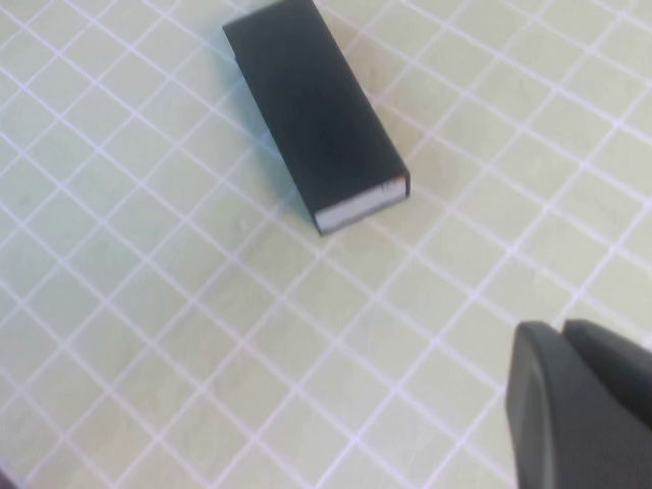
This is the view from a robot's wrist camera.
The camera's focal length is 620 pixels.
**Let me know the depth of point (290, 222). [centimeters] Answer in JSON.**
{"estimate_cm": 43.6}

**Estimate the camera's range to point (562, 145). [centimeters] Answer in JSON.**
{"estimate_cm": 44.6}

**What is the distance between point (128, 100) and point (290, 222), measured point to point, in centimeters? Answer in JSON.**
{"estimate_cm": 18.4}

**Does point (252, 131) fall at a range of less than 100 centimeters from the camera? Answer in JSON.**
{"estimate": true}

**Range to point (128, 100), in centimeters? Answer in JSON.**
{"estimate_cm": 50.6}

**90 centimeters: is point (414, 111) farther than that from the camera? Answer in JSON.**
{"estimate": false}

